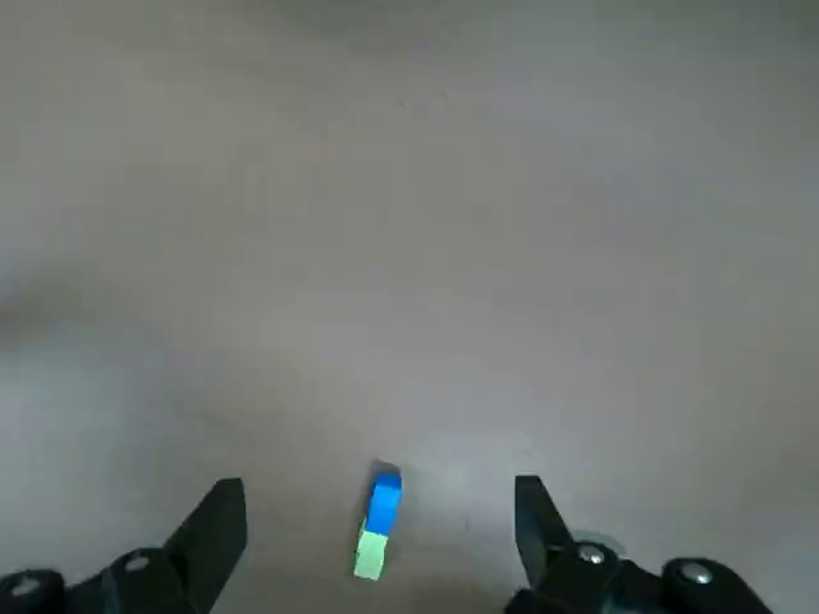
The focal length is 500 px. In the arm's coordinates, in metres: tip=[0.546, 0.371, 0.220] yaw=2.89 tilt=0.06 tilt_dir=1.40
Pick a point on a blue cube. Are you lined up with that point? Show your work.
Blue cube: pixel (381, 496)
Spot straight below the gripper: (399, 333)
Offset right in the picture ≈ -0.014 m
Offset up in the picture ≈ -0.119 m
Picture right, in the arm's axes = (cos(yaw), sin(yaw)) = (cos(2.89), sin(2.89)) = (-0.969, 0.249)
Picture up, in the arm's axes = (-sin(yaw), cos(yaw)) = (-0.249, -0.969)
Move = offset right × picture right + offset up × picture up = -0.014 × (-0.969, 0.249) + (-0.119) × (-0.249, -0.969) = (0.043, 0.112) m
New position = tip + move = (0.546, 0.371) + (0.043, 0.112) = (0.589, 0.483) m
Distance to move = √(0.043² + 0.112²) = 0.120 m
Lined up (within 0.02 m)? 0.120 ≥ 0.02, so no
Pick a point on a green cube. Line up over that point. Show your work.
Green cube: pixel (369, 554)
Spot straight below the gripper: (399, 333)
Offset right in the picture ≈ -0.025 m
Offset up in the picture ≈ -0.171 m
Picture right, in the arm's axes = (cos(yaw), sin(yaw)) = (cos(2.89), sin(2.89)) = (-0.969, 0.249)
Picture up, in the arm's axes = (-sin(yaw), cos(yaw)) = (-0.249, -0.969)
Move = offset right × picture right + offset up × picture up = -0.025 × (-0.969, 0.249) + (-0.171) × (-0.249, -0.969) = (0.067, 0.159) m
New position = tip + move = (0.546, 0.371) + (0.067, 0.159) = (0.613, 0.530) m
Distance to move = √(0.067² + 0.159²) = 0.173 m
Already lined up (within 0.02 m)? 0.173 ≥ 0.02, so no
